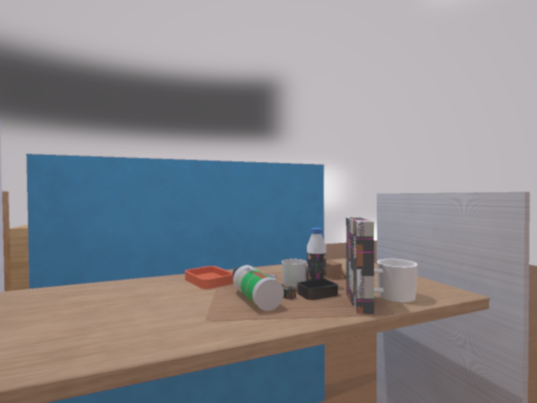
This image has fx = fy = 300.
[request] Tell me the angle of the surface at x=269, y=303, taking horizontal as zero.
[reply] 90°
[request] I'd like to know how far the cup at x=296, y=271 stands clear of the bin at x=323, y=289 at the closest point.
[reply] 0.007m
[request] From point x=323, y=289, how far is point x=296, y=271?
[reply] 0.084m
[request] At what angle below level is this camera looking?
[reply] 1°
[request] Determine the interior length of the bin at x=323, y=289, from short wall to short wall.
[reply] 0.078m
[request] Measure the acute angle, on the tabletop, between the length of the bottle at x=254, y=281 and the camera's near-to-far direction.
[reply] 25°
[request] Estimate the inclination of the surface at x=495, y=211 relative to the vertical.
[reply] 0°
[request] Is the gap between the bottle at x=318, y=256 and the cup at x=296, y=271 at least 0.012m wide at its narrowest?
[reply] nope
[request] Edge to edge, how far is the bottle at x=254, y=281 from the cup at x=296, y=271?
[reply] 0.062m
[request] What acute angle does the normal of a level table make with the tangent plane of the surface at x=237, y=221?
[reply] 0°
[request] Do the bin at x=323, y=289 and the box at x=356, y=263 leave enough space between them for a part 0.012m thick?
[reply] yep
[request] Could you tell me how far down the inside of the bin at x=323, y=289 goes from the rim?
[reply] 0.020m
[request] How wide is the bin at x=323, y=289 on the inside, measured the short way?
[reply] 0.052m
